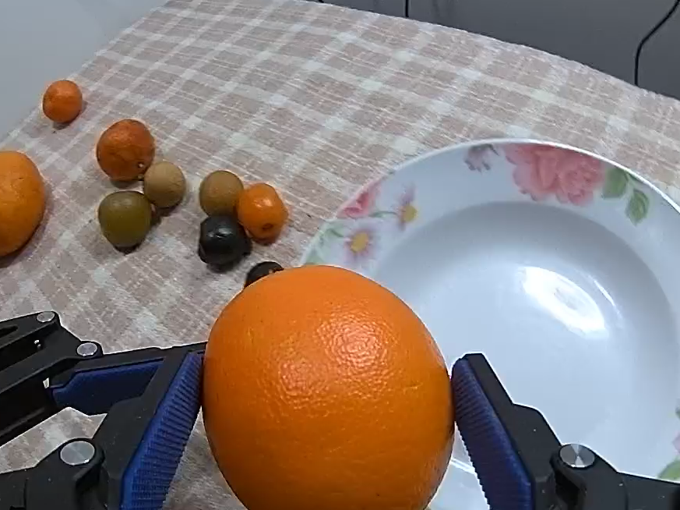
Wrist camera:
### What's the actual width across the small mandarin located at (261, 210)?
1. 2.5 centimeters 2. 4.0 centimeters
1.

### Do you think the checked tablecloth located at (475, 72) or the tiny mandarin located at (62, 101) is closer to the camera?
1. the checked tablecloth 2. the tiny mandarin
1.

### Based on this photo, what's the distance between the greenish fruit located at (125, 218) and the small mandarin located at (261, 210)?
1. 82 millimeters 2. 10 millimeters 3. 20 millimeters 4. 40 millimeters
1.

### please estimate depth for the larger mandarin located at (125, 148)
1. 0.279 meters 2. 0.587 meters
1.

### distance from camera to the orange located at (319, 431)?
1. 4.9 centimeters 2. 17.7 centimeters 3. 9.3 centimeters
3.

